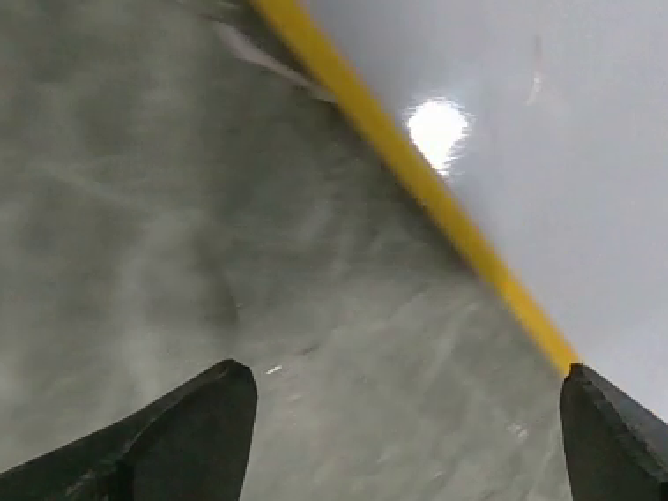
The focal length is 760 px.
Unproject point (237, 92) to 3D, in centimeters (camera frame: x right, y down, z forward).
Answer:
(-1.7, -2.8, 14.1)

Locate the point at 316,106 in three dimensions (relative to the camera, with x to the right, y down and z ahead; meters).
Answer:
(-0.003, -0.027, 0.145)

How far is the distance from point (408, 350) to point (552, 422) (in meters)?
0.05

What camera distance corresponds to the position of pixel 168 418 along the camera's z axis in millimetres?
112

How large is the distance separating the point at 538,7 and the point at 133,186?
83 millimetres

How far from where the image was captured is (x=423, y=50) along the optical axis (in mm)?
144

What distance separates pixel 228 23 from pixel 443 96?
0.04m

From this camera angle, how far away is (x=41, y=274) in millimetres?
149

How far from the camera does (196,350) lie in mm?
162

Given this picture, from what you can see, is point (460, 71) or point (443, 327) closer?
point (460, 71)

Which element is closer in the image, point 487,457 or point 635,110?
point 635,110

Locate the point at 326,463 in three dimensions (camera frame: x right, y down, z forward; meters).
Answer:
(-0.001, 0.051, 0.182)

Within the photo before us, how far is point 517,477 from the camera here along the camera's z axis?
0.20 metres

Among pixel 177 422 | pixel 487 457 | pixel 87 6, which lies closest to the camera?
pixel 177 422

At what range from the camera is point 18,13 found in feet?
0.43

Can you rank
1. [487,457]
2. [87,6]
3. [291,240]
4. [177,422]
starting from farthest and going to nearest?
[487,457], [291,240], [87,6], [177,422]

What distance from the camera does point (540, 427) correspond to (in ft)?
0.63

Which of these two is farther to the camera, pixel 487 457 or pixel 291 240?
pixel 487 457

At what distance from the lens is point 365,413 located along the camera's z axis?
0.18 m

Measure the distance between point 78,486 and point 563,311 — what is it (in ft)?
0.40

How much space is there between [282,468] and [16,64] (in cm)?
10.2

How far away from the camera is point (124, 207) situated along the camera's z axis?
147 mm

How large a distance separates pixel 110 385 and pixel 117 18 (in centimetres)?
7.3
